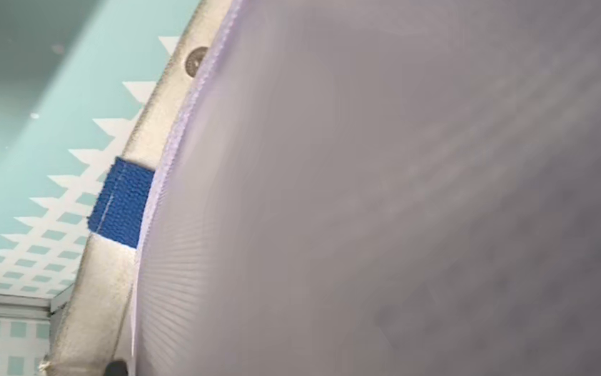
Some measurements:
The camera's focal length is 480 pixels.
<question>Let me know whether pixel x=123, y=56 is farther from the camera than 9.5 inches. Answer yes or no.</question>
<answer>Yes</answer>
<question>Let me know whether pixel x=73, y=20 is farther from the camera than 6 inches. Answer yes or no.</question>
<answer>Yes</answer>
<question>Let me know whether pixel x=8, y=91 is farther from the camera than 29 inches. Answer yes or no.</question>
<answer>No</answer>
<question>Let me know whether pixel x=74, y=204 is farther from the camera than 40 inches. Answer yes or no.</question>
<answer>No</answer>
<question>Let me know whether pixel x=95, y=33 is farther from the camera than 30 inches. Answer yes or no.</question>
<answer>No</answer>
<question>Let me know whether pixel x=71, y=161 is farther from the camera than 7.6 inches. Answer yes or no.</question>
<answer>Yes</answer>
